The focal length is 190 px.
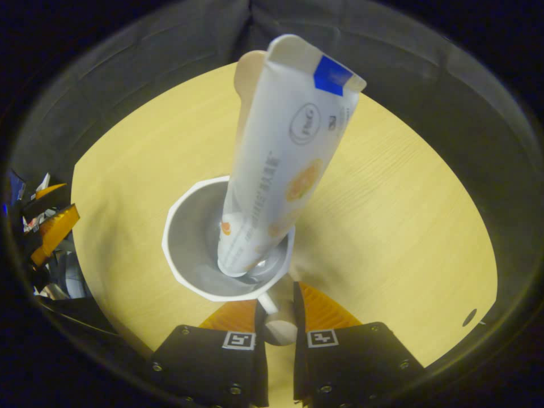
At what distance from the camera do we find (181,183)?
234 mm

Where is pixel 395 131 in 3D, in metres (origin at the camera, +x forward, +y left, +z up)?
(0.279, -0.235, 0.166)

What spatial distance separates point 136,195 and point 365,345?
13.22 inches

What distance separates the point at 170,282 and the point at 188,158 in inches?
7.70

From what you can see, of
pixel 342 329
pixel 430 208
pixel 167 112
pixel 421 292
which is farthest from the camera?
pixel 167 112

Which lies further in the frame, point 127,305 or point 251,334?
point 127,305

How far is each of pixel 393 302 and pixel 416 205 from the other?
16.2cm

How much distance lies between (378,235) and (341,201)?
7.3 cm

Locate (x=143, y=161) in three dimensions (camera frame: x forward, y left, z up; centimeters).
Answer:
(26.9, 22.7, 9.2)

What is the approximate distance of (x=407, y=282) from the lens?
7.14 inches

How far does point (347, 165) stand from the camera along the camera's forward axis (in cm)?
25.8

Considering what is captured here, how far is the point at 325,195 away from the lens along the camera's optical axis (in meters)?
0.25

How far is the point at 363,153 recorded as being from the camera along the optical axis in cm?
26.5

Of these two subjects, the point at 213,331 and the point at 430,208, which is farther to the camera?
the point at 430,208

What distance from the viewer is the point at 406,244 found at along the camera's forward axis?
0.669ft

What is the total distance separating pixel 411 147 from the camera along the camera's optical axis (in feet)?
0.86

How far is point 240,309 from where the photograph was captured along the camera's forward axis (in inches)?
3.70

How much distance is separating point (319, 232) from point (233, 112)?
0.26 meters

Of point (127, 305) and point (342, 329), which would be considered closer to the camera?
point (342, 329)

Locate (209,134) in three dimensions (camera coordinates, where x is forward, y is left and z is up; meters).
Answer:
(0.267, 0.098, 0.128)

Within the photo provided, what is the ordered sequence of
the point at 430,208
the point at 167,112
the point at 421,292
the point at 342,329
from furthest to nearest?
the point at 167,112
the point at 430,208
the point at 421,292
the point at 342,329

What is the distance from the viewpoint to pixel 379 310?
174mm

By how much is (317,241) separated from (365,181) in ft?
0.41
